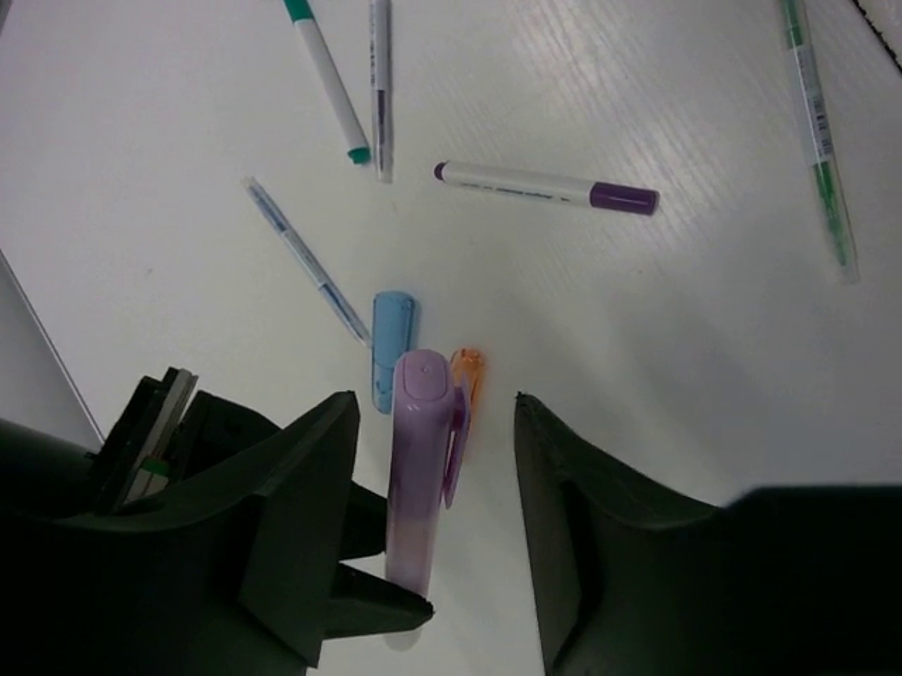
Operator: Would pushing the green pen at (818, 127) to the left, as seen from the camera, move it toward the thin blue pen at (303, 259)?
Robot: yes
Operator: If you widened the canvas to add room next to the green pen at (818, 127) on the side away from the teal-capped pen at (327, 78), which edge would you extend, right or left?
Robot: right
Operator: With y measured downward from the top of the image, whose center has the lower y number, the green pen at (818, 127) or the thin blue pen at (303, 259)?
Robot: the green pen
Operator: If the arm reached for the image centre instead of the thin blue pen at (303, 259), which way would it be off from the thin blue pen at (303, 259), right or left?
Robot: right
